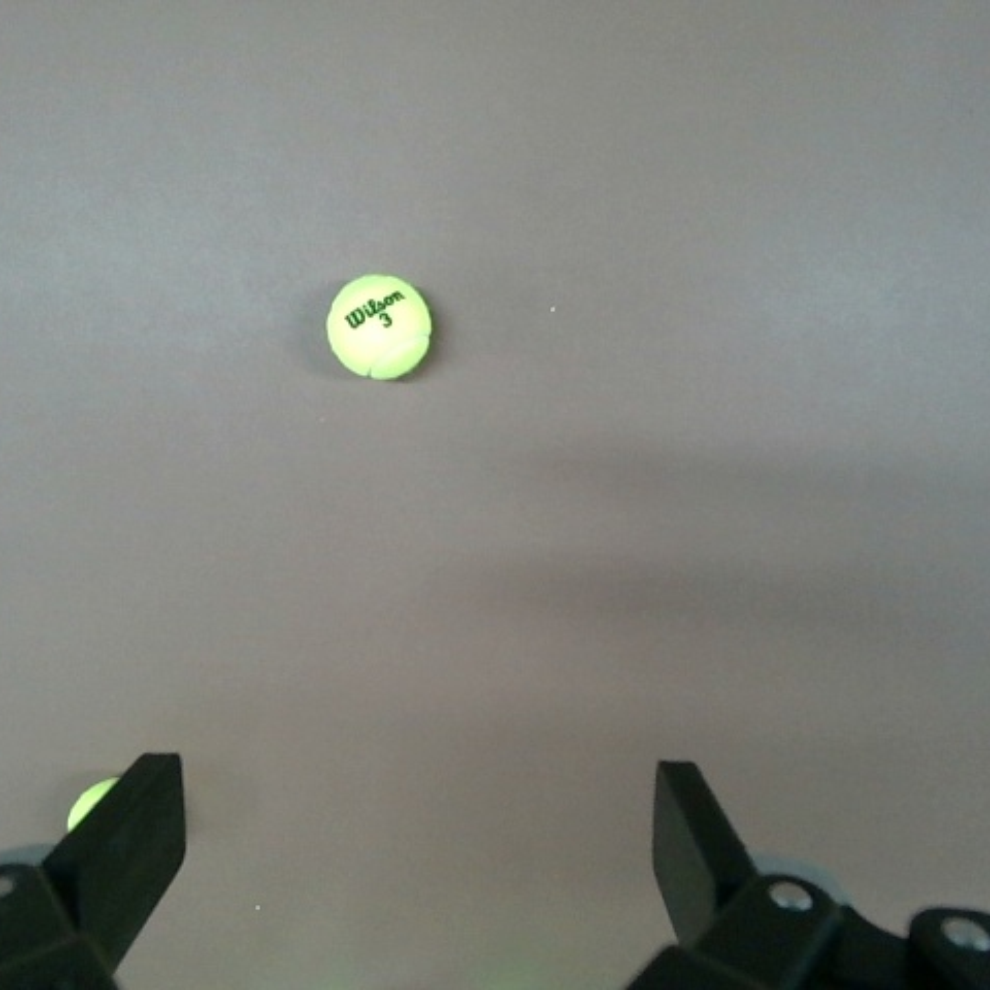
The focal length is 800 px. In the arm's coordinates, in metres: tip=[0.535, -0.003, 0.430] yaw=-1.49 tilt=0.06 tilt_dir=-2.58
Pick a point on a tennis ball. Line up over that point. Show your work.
Tennis ball: at (378, 320)
Where the gripper would land: (439, 503)
Error right in the image ≈ -0.035 m
Error up in the image ≈ 0.127 m
Image right, in the arm's axes = (cos(yaw), sin(yaw)) = (cos(-1.49), sin(-1.49)) = (0.081, -0.997)
Image up, in the arm's axes = (-sin(yaw), cos(yaw)) = (0.997, 0.081)
Move = error right × image right + error up × image up = -0.035 × (0.081, -0.997) + 0.127 × (0.997, 0.081) = (0.124, 0.045) m
Goal = tip + move = (0.535, -0.003) + (0.124, 0.045) = (0.659, 0.042) m
Distance to move = √(0.124² + 0.045²) = 0.132 m
Lined up to begin with (within 0.02 m)? 0.132 ≥ 0.02, so no
